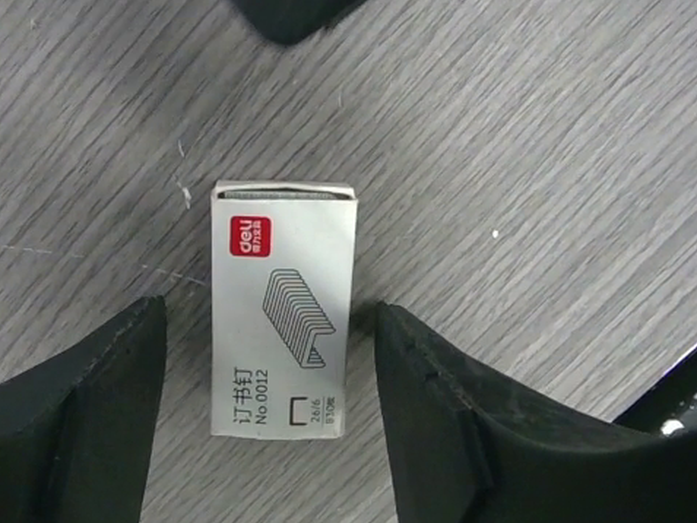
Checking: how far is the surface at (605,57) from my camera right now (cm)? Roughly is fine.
15 centimeters.

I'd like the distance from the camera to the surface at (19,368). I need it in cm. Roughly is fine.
15 centimeters.

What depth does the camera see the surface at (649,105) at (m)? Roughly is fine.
0.15 meters.

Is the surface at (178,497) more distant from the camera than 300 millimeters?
No.

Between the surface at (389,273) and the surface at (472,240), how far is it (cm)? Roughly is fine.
2 centimeters.

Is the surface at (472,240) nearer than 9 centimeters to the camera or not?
No.

